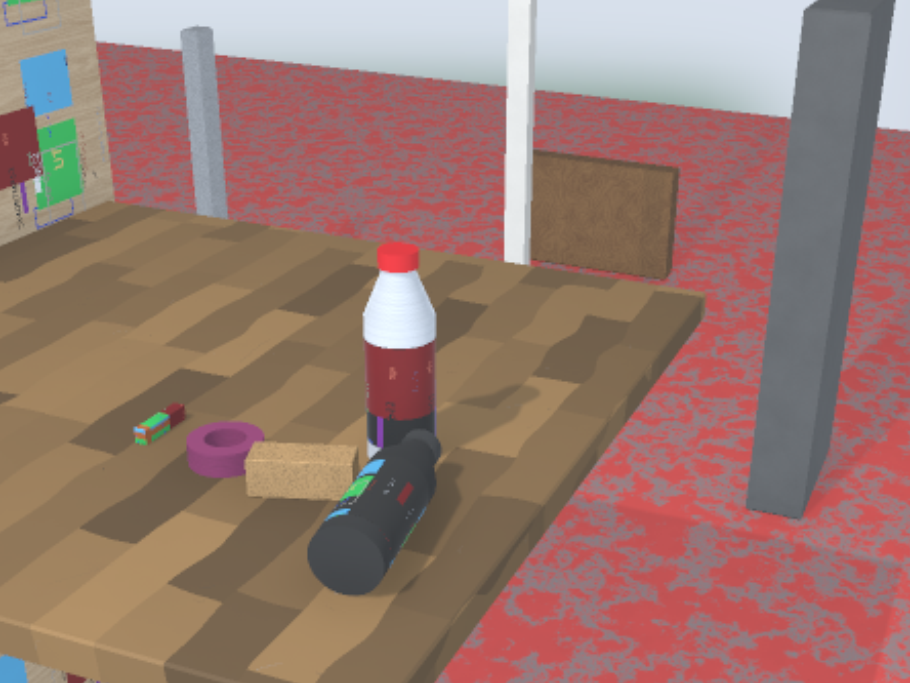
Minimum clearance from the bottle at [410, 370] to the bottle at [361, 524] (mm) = 11 millimeters
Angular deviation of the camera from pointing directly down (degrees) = 67 degrees
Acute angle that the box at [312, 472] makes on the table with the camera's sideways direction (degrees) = 5 degrees
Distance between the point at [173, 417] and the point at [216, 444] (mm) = 59 millimeters
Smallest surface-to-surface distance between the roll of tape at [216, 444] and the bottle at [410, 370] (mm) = 78 millimeters
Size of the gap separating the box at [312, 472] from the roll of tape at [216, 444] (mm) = 10 millimeters
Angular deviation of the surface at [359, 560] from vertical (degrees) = 0 degrees
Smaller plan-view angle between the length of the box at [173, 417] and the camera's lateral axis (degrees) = 65 degrees
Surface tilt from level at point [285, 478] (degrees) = 90 degrees
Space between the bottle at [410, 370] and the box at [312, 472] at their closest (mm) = 30 millimeters
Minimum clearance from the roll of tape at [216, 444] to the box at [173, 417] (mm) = 40 millimeters
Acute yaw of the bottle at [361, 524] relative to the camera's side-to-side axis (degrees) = 74 degrees
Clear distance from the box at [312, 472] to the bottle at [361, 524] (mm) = 12 millimeters
